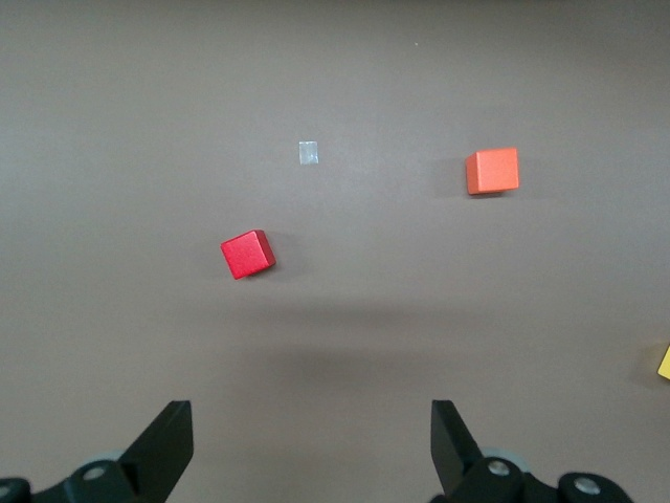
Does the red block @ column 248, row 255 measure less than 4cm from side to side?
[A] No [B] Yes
A
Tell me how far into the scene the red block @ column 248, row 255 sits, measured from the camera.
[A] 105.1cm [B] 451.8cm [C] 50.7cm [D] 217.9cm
C
